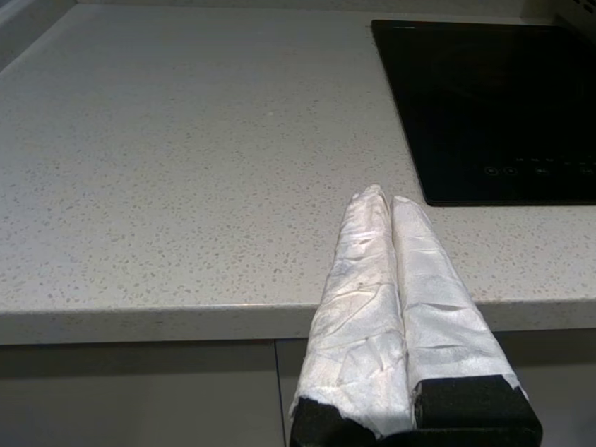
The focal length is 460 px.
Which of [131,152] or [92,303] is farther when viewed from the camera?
[131,152]

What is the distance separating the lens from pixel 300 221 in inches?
14.99

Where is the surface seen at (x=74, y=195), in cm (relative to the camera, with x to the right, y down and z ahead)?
(-19.1, -2.4, 41.3)

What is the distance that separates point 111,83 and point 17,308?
1.070 feet

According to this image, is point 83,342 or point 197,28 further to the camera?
point 197,28

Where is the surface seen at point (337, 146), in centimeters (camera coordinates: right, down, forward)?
(4.0, -7.7, 46.1)

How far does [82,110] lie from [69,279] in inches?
9.70

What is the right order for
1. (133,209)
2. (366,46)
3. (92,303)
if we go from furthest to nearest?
(366,46) → (133,209) → (92,303)

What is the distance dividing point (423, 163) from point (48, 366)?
0.362 metres

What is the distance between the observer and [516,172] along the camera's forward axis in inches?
16.43

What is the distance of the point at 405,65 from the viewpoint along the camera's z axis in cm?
59.3

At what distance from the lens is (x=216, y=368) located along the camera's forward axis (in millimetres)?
380

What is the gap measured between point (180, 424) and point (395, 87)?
43.3 cm

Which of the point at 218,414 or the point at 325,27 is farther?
the point at 325,27

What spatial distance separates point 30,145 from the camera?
18.55 inches

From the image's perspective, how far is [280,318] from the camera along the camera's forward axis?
0.327m

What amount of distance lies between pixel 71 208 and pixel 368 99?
0.329 meters

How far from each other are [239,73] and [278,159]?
7.65 inches

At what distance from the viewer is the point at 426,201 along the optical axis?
0.391 meters

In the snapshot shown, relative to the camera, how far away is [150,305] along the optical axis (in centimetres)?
32.4

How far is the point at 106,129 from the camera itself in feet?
1.609

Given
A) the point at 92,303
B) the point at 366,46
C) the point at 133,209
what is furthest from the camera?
the point at 366,46

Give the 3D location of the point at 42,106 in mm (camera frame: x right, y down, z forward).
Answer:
(-276, -127, 526)
